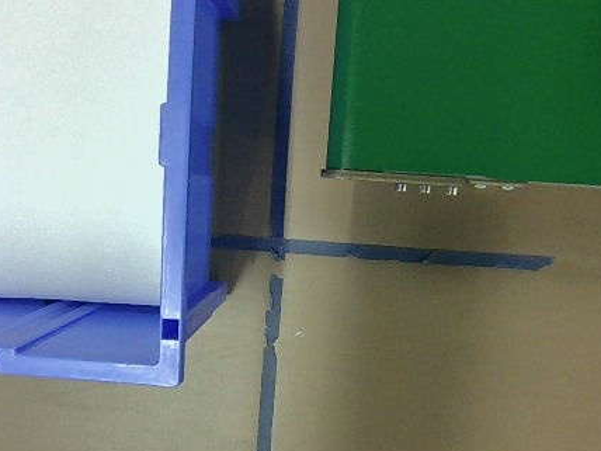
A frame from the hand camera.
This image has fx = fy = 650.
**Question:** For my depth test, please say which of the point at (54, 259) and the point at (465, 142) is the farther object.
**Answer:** The point at (54, 259)

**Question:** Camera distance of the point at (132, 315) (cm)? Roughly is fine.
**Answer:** 41 cm

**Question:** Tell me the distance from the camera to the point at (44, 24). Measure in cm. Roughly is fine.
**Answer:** 42 cm

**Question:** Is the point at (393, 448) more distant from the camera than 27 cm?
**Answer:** Yes

